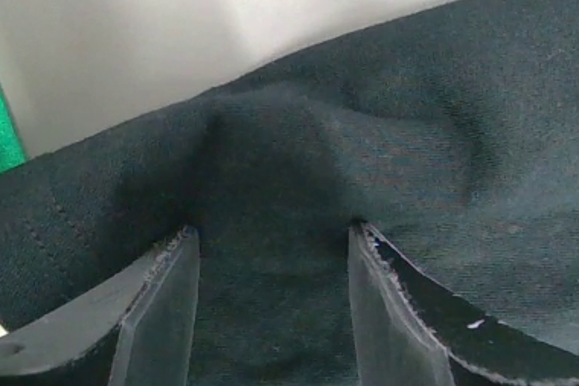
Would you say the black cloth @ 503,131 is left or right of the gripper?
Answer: Right
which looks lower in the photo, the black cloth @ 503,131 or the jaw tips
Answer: The jaw tips
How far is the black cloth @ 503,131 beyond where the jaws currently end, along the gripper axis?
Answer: 0.3 in
